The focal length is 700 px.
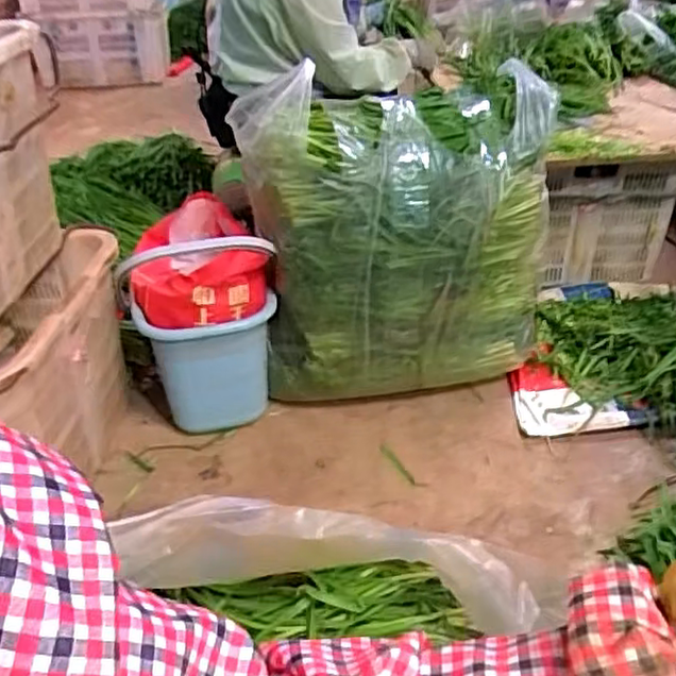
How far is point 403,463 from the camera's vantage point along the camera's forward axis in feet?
4.09

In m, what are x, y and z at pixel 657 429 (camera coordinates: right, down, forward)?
(0.575, 0.166, 1.245)

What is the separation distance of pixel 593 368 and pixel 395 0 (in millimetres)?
1034

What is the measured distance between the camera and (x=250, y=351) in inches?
50.63

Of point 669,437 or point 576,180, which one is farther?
point 576,180

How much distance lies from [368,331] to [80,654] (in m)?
1.09

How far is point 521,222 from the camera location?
1179 mm

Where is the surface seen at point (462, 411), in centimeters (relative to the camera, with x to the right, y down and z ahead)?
(24.3, 14.3, 136.0)

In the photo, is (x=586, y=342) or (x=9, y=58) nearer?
(x=9, y=58)

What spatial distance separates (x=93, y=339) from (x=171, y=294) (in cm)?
15.2

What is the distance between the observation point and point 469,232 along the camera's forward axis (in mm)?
1158

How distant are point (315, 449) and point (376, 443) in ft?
0.38

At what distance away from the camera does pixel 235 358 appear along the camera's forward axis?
1300mm

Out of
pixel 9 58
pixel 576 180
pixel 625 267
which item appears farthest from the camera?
pixel 625 267

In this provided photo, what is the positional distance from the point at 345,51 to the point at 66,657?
4.969 feet

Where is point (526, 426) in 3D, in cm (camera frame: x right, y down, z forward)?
(35.3, 16.6, 130.6)

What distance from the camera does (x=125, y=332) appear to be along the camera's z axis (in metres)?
1.44

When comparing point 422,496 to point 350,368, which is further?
point 350,368

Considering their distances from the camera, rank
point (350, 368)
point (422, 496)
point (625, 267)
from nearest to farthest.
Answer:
1. point (422, 496)
2. point (350, 368)
3. point (625, 267)

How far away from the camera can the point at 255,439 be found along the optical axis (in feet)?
4.38

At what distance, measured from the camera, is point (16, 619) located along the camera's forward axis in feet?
0.63

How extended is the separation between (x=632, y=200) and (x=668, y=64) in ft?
1.53

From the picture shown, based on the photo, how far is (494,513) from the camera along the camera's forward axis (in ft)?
3.74
